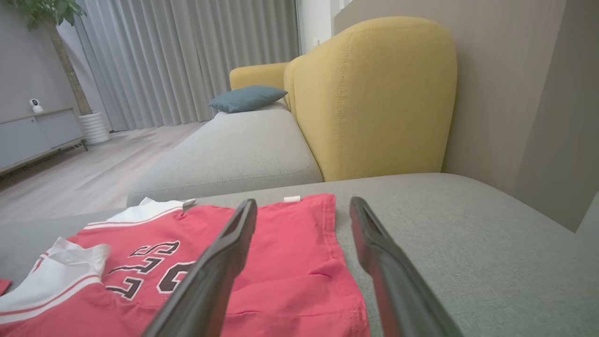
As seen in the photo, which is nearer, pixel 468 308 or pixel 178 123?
pixel 468 308

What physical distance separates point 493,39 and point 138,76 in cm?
410.0

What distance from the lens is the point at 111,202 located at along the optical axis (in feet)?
4.354

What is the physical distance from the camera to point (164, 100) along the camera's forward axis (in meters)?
3.416

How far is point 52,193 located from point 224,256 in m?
2.239

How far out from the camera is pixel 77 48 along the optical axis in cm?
291.0

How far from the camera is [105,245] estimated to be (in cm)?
29.2

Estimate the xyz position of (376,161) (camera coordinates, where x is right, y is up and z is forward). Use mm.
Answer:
(192, 66, 580)

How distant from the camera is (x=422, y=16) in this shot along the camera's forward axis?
0.645 metres

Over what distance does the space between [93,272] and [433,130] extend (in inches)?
26.62

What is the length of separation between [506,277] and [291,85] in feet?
5.236

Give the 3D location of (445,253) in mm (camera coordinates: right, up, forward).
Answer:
(169, -77, 265)

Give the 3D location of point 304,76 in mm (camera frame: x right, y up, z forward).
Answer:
(20, 463, 955)

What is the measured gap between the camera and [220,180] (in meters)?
0.626

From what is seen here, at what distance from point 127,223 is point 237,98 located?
1.444 m

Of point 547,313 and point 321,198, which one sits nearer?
point 547,313

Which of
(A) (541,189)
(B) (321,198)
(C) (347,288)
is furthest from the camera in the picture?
(A) (541,189)

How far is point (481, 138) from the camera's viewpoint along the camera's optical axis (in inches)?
19.83

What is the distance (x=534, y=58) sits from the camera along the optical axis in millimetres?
372

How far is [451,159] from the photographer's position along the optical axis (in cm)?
60.1

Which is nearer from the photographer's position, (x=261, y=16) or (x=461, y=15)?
(x=461, y=15)

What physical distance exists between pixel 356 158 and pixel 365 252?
1.682 feet

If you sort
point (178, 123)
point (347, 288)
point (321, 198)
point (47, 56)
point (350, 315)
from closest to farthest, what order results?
point (350, 315) → point (347, 288) → point (321, 198) → point (47, 56) → point (178, 123)
